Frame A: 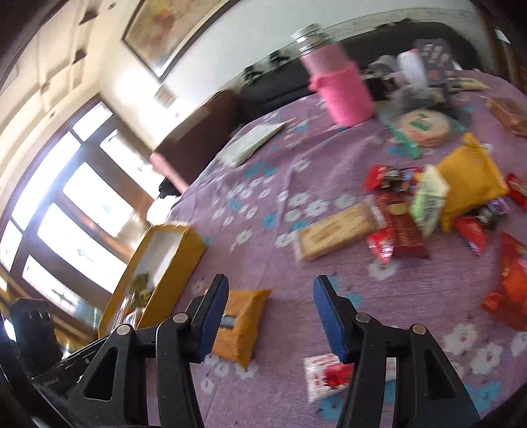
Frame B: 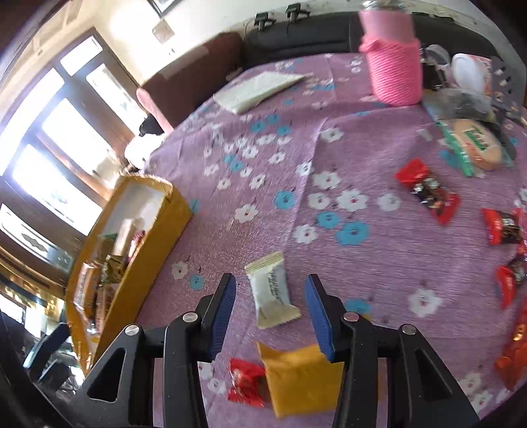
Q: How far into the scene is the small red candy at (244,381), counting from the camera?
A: 11.5 cm
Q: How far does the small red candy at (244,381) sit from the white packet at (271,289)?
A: 7.7 cm
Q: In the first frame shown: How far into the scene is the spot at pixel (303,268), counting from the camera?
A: 19.2 cm
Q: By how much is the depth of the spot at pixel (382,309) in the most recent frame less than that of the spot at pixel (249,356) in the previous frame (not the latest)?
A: 3.5 cm
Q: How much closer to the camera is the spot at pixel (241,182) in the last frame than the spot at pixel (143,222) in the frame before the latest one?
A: 267.8 cm
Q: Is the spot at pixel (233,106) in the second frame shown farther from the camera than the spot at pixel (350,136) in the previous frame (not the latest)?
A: yes
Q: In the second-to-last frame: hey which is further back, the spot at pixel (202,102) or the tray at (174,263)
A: the spot at pixel (202,102)
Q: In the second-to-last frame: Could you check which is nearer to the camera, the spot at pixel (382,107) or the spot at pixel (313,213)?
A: the spot at pixel (313,213)
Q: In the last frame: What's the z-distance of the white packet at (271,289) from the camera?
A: 15.7 cm
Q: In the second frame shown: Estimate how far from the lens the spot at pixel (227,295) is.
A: 9.7 cm
